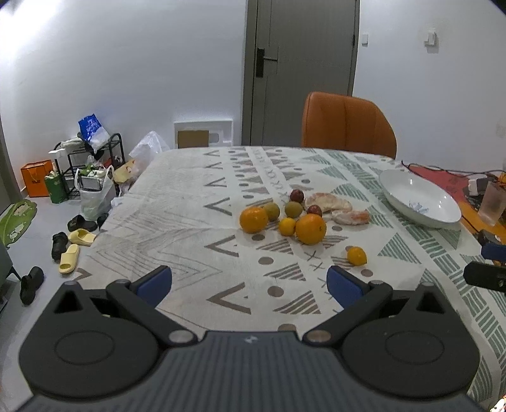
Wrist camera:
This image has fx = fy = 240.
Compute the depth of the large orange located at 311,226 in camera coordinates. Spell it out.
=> Twelve inches
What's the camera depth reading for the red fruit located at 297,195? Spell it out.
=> Fifteen inches
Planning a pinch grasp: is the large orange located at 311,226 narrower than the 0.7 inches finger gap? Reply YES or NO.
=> NO
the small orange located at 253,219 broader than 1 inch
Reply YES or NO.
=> YES
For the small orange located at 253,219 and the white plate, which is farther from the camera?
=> The white plate
